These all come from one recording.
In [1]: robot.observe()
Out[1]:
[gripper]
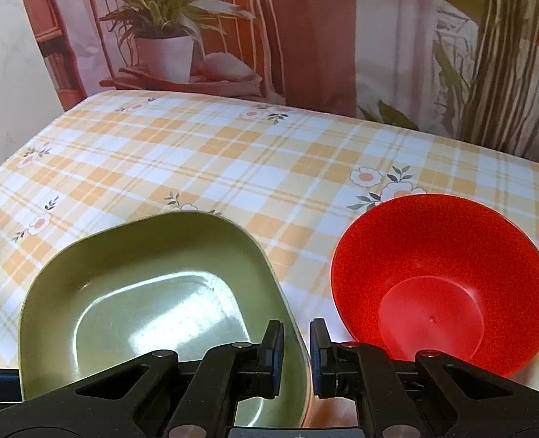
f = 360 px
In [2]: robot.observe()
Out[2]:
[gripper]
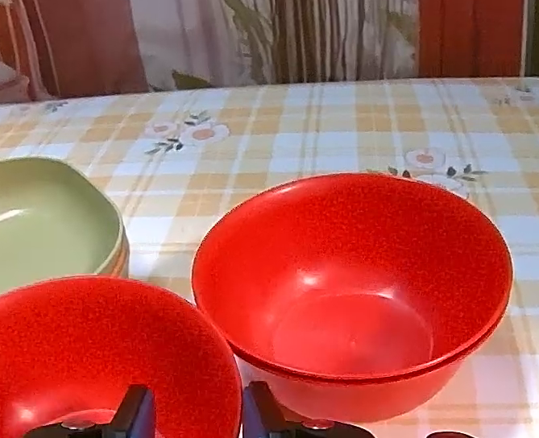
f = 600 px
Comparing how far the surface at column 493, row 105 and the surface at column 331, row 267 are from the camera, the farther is the surface at column 493, row 105.
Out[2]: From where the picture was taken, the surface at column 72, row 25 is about 62.1 centimetres away.
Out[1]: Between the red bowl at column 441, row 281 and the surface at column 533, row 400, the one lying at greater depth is the red bowl at column 441, row 281.
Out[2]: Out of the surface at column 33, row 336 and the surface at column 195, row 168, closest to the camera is the surface at column 33, row 336.
